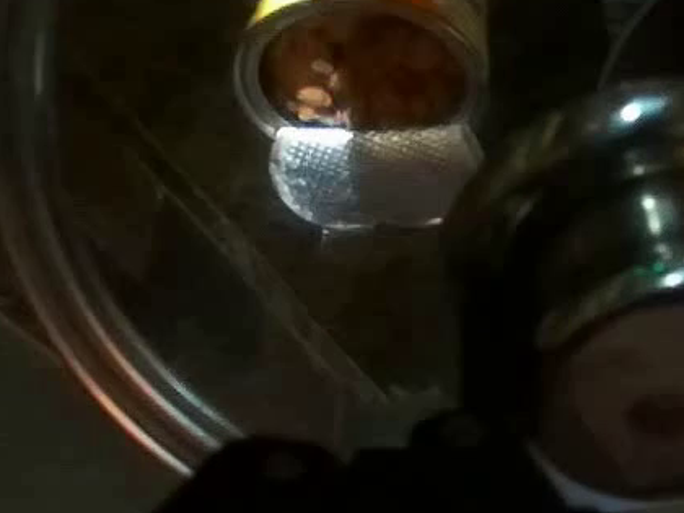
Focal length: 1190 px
Query: how far apart the spot at pixel [650, 179] and the spot at pixel [663, 429]
Answer in cm. No need to be exact. Answer in JSON.
Result: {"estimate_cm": 3}
Query: what's the real distance the spot at pixel [577, 267] to the spot at pixel [618, 422]
Answer in cm. No need to be exact. Answer in JSON.
Result: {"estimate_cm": 2}
Query: What depth does the camera see the spot at pixel [577, 267] at in cm? No need to be exact. Answer in JSON.
Result: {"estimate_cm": 15}
Query: Distance of the spot at pixel [618, 422] from camera < 40 centimetres? Answer in JSON.
Result: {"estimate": true}
Query: Find the distance between the spot at pixel [650, 179] and the camera. Answer in cm. No need to be exact. Answer in JSON.
Result: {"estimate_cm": 15}
Query: From this vantage point, how far off is the spot at pixel [663, 429] in cm? No need to be exact. Answer in JSON.
Result: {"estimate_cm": 15}
